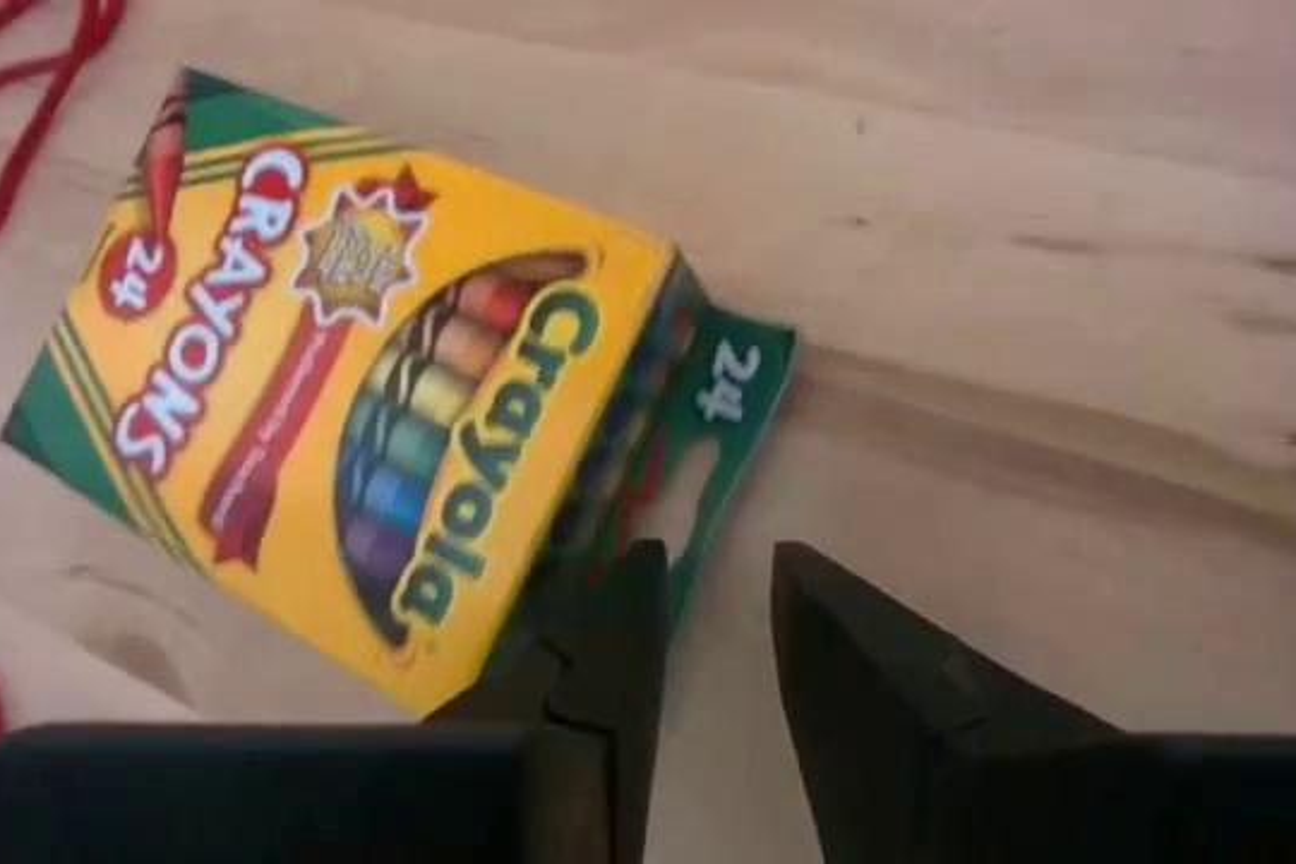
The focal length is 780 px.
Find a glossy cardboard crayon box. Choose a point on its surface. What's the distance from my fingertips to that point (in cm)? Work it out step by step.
Where the fingertips would meet: pixel (733, 568), depth ≈ 10.9 cm
Glossy cardboard crayon box: pixel (354, 380), depth ≈ 11.0 cm
Forward = object depth − fingertip depth = 11.0 − 10.9 = 0.1 cm
Right of the fingertips ≈ -5.4 cm
Down from the fingertips ≈ -2.6 cm
Total distance = √(forward² + right² + down²) = √(0.1² + (-5.4)² + (-2.6)²) = 6.0 cm
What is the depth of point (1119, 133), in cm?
11.5
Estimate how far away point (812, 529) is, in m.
0.119
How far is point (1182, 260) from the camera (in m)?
0.111
